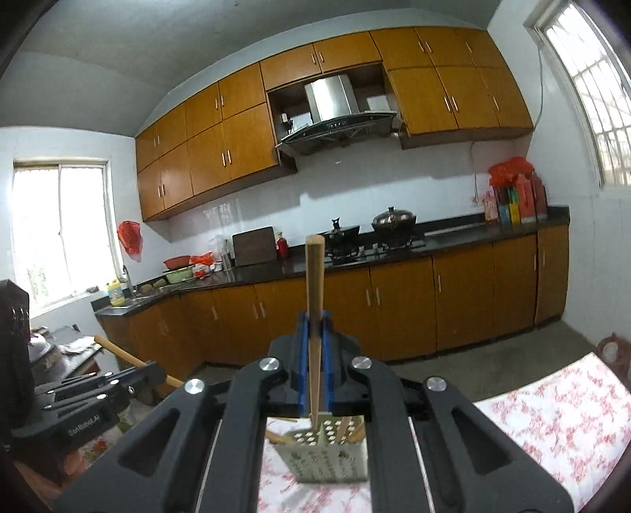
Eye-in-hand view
distance camera the spot at (129, 236)
roughly 1.81 metres
Which one is more in the foreground, the wooden chopstick @ (314, 284) or the spot at (129, 130)?
the wooden chopstick @ (314, 284)
Where along the depth axis is the spot at (169, 306), counting from the camera?
roughly 1.67 metres
What's the depth to the spot at (291, 199)?
roughly 2.02 metres
Camera-to-spot at (355, 375) range?
roughly 0.08 metres
Compared with the spot at (261, 351), is the spot at (149, 364) farther from the camera? Write 1 for yes and 0 for no.
0
